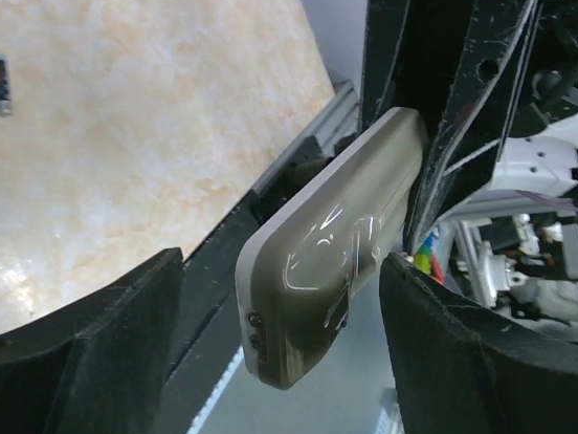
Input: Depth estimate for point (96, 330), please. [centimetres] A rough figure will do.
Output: 8 cm
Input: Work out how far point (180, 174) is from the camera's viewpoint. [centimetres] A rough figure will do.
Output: 45 cm
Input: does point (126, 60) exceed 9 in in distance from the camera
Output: yes
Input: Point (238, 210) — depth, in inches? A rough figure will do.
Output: 20 in
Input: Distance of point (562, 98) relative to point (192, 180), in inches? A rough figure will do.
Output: 13 in
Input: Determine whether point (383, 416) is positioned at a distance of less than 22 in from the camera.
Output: no
